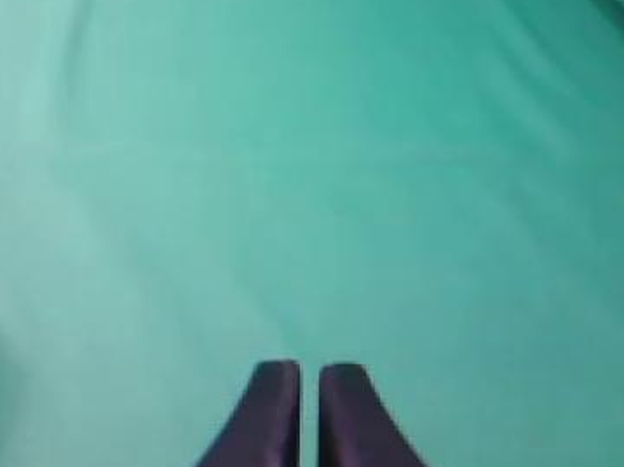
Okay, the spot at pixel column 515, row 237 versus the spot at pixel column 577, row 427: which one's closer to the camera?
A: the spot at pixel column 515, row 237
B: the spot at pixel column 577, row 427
B: the spot at pixel column 577, row 427
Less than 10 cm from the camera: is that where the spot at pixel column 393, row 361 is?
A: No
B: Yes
A: No
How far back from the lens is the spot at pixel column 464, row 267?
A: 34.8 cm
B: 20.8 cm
A: 34.8 cm
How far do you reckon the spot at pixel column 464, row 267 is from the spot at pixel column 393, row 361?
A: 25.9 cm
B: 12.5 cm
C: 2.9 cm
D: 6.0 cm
D: 6.0 cm
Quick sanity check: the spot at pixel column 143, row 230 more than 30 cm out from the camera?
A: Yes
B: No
A: Yes
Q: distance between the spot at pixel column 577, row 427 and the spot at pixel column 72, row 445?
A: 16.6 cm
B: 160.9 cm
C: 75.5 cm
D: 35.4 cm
A: 16.6 cm
